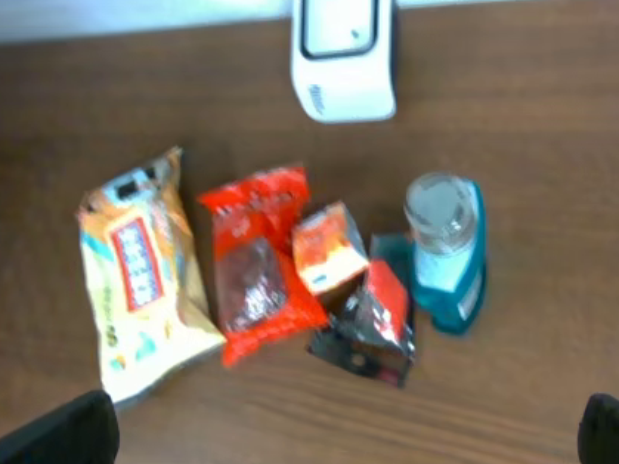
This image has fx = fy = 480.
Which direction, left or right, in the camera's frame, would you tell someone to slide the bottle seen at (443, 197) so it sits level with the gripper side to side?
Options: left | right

left

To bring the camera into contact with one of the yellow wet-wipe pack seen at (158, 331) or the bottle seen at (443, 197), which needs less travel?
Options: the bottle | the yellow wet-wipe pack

the bottle

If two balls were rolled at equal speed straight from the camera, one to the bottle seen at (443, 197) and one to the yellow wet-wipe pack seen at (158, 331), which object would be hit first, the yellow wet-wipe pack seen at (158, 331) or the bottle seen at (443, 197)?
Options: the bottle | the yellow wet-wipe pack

the bottle

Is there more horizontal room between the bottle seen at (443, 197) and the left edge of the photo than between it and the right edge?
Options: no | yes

yes

